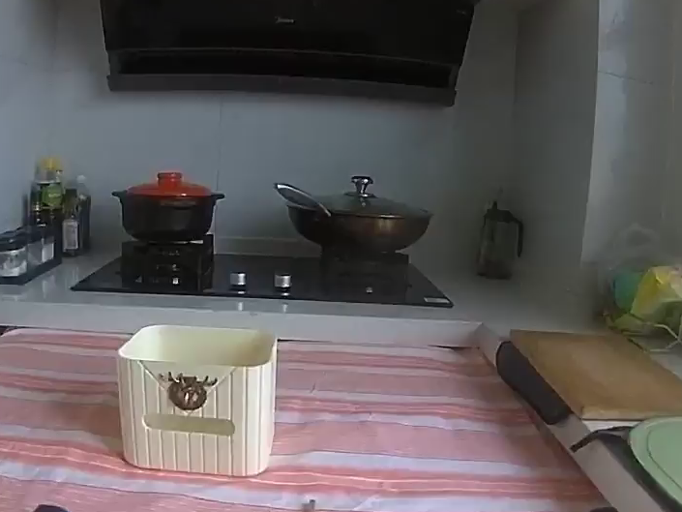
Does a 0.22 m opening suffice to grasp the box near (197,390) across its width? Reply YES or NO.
YES
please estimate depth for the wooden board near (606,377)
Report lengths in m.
0.745 m
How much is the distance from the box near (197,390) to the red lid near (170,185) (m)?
0.784 m
